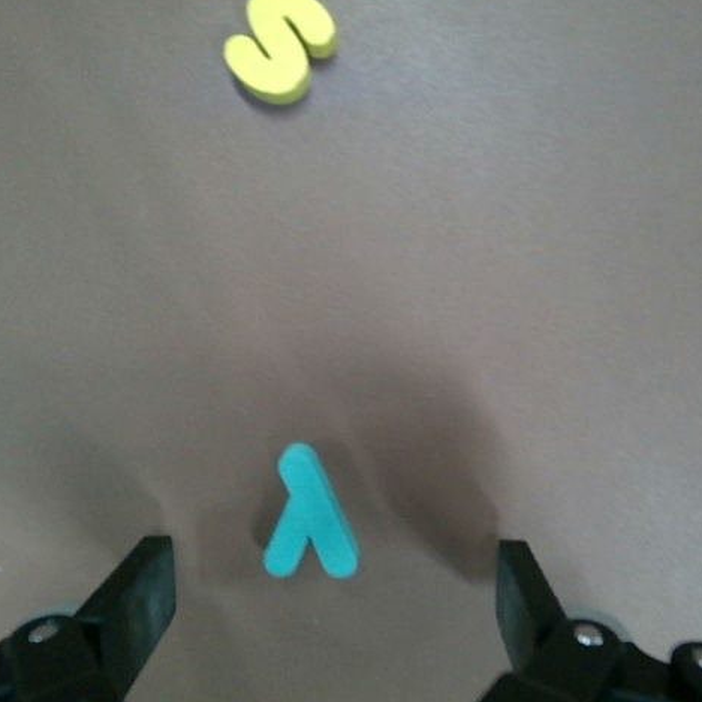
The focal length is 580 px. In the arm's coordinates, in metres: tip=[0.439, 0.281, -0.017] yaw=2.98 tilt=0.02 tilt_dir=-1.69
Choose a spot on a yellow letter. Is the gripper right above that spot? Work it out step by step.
Yellow letter: at (283, 14)
Where the gripper would land: (341, 557)
Gap right in the picture ≈ -0.009 m
Gap up in the picture ≈ 0.138 m
Picture right, in the arm's axes = (cos(yaw), sin(yaw)) = (cos(2.98), sin(2.98)) = (-0.987, 0.161)
Picture up, in the arm's axes = (-sin(yaw), cos(yaw)) = (-0.161, -0.987)
Move = gap right × picture right + gap up × picture up = -0.009 × (-0.987, 0.161) + 0.138 × (-0.161, -0.987) = (-0.013, -0.138) m
Target = tip + move = (0.439, 0.281) + (-0.013, -0.138) = (0.426, 0.143) m
Length of the move = √((-0.013)² + (-0.138)²) = 0.139 m
Lined up (within 0.02 m)? 0.139 ≥ 0.02, so no
